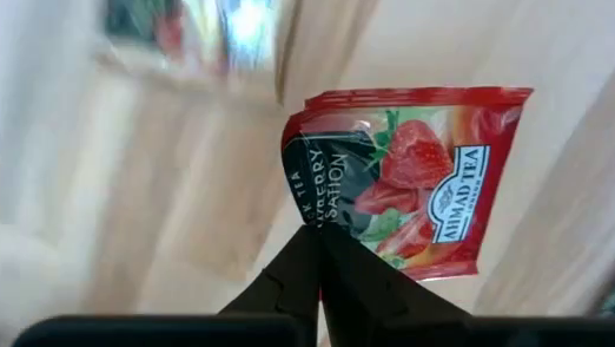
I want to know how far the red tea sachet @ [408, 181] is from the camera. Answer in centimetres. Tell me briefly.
The z-distance from the camera to the red tea sachet @ [408, 181] is 10.8 cm.

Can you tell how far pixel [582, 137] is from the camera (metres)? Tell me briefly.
From the lens, pixel [582, 137] is about 0.148 m away.

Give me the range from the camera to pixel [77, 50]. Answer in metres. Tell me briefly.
Pixel [77, 50] has a depth from the camera of 0.149 m.

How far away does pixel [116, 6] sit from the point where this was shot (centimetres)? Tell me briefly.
The distance from the camera to pixel [116, 6] is 14.2 cm.

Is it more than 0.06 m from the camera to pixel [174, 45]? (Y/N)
Y

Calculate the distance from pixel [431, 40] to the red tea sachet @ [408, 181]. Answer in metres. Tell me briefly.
The distance separating pixel [431, 40] and the red tea sachet @ [408, 181] is roughly 0.063 m.

